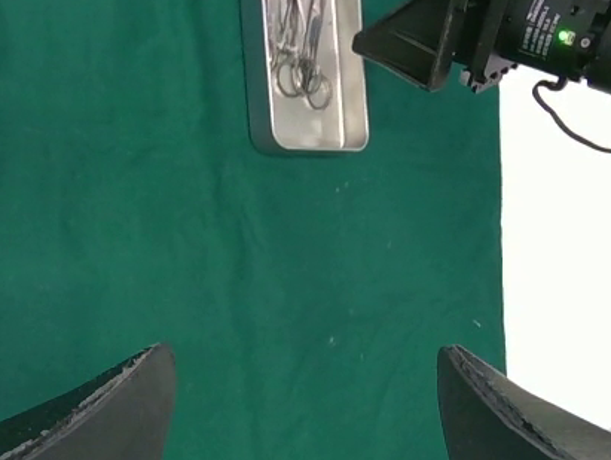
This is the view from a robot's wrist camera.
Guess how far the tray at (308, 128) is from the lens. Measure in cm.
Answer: 44.9 cm.
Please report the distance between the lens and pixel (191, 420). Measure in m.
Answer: 0.377 m.
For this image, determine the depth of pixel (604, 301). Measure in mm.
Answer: 731 mm.
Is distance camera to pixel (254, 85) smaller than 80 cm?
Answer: Yes.
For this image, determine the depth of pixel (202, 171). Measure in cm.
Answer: 39.4 cm.
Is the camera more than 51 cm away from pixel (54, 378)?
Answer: No.
